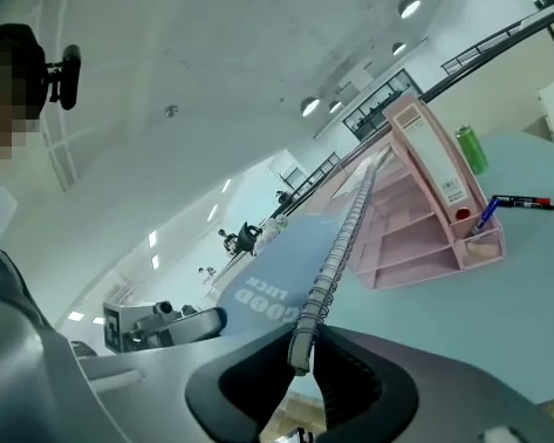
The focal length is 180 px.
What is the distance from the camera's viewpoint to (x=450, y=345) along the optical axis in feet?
0.51

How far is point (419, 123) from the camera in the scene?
7.91 inches

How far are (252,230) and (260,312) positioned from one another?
0.97m

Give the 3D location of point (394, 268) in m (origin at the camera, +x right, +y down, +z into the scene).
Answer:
(0.302, 0.121, 0.386)

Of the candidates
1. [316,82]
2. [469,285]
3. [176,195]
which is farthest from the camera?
[316,82]

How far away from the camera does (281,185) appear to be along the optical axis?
220.82 inches

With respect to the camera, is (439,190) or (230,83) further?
(230,83)

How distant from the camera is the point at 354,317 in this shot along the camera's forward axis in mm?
382

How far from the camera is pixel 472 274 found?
0.20 m

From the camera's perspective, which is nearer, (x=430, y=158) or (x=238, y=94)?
(x=430, y=158)

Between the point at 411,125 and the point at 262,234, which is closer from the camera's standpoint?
the point at 411,125

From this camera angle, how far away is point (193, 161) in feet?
9.69

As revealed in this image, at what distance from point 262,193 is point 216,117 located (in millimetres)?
2874

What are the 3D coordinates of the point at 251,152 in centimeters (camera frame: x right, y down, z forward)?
(-60.1, -154.3, 396.0)

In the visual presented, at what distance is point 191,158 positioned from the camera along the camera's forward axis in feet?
9.60

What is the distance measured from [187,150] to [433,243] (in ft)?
11.27

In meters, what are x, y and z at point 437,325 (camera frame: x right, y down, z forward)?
(0.275, 0.179, 0.199)

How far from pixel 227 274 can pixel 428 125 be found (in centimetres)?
199.9

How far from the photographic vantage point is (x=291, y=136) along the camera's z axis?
5059 mm

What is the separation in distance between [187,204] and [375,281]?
2.95 m

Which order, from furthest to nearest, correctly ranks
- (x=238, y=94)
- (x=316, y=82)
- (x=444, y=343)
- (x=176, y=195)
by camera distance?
(x=316, y=82)
(x=238, y=94)
(x=176, y=195)
(x=444, y=343)

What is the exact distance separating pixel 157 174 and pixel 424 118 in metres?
3.14

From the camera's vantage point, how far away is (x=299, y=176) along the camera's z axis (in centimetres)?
547.9
